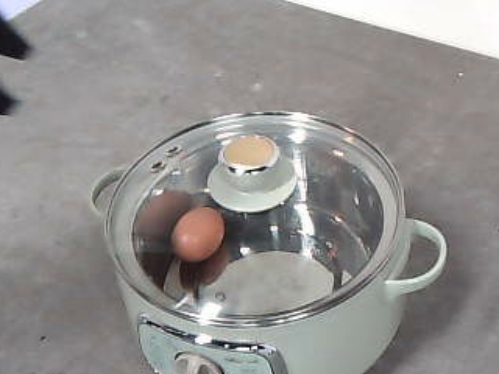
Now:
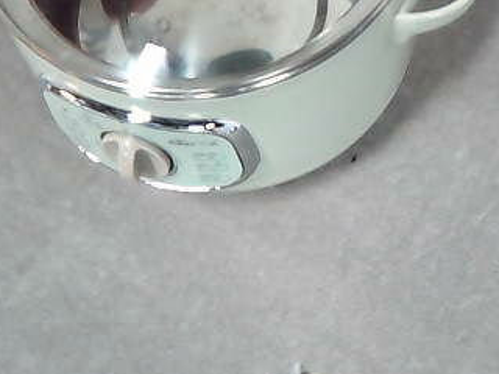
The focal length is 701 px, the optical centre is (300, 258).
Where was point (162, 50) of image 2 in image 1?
[221, 306]
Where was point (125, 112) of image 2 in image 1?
[194, 337]
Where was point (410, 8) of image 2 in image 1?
[395, 277]
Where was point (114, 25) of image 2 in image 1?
[188, 294]
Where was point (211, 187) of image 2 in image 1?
out of view
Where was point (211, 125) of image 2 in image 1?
[255, 347]
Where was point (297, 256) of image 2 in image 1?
out of view
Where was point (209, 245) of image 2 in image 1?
out of view
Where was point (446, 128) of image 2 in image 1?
[432, 372]
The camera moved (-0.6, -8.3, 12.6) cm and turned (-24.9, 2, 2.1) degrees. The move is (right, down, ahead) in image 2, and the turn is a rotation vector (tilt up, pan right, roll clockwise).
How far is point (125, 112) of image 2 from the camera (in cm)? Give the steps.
In image 1: (194, 337)
Lens distortion: small
Without the rotation = (194, 337) rotated by (24.9, -2, -2.1) degrees = (160, 28)
Disparity in y = 28 - 112 = -84 px
Pixels from centre = 28 - 258 = -230 px
Depth = (focal length * move down - pixels from centre * move ahead) / disparity = (701 * (-8.3) - (-230) * 12.6) / (-84) = (-5818.3 - (-2898)) / (-84) = -2920.3 / (-84) = 34.8 cm
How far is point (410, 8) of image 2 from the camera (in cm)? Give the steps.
In image 1: (395, 277)
Lens distortion: small
Without the rotation = (395, 277) rotated by (24.9, -2, -2.1) degrees = (372, -47)
Disparity in y = -47 - 8 = -55 px
Pixels from centre = -47 - 258 = -305 px
Depth = (focal length * move down - pixels from centre * move ahead) / disparity = (701 * (-8.3) - (-305) * 12.6) / (-55) = (-5818.3 - (-3843)) / (-55) = -1975.3 / (-55) = 35.9 cm
